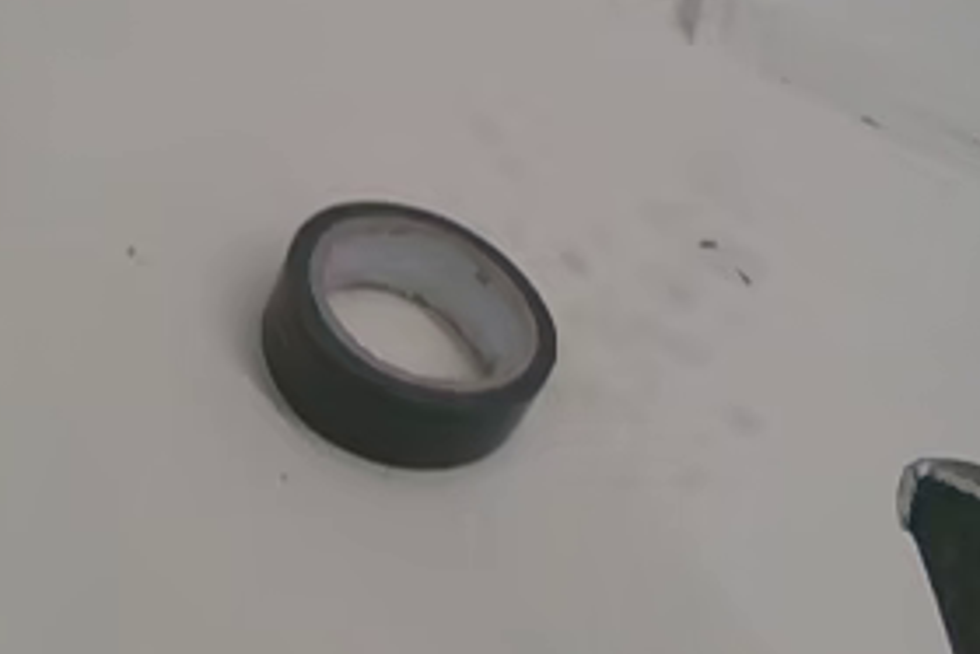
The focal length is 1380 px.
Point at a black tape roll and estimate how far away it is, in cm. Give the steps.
Position in the image: (386, 414)
Edges: (283, 276), (530, 400)
Size in pixels = √((530 - 283)² + (400 - 276)²) = 276 px
Physical size ≈ 4.6 cm
Depth = focal length × physical size / size in pixels = 1380 × 4.6 / 276 = 23.0 cm
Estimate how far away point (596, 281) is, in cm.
27.7
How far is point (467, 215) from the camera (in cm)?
27.9
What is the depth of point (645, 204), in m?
0.303
